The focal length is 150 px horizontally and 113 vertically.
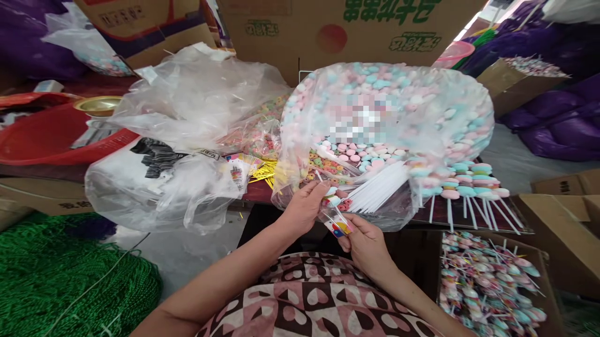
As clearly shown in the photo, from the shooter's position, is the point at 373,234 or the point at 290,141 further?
the point at 290,141

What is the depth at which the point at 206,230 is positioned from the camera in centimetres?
29.5

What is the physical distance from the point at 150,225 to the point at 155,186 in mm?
109

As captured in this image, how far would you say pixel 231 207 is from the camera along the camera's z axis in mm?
884

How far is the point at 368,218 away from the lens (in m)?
0.306

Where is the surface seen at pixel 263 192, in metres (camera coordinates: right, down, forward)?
(-0.082, 0.075, 0.349)

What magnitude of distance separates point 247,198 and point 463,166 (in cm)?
50.6

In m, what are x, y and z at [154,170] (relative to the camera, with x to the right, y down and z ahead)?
(-0.318, 0.005, 0.324)

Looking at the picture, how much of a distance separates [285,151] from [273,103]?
234mm

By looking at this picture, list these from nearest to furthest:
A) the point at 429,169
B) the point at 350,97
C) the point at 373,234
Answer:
the point at 373,234
the point at 429,169
the point at 350,97

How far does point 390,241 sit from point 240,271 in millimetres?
842

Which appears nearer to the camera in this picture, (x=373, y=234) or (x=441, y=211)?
(x=373, y=234)

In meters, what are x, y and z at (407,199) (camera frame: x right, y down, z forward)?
(0.251, 0.095, 0.336)

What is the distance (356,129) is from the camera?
372 mm

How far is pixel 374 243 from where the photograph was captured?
0.699 ft

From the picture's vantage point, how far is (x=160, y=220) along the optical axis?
11.31 inches

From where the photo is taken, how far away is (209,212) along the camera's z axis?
1.014 ft

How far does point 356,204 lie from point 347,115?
0.968 ft

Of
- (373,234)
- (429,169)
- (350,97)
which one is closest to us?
(373,234)

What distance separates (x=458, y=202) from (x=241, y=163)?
1.757 ft

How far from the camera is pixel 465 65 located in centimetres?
150.3

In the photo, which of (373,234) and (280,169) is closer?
(373,234)

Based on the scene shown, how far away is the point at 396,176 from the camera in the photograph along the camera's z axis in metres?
0.333
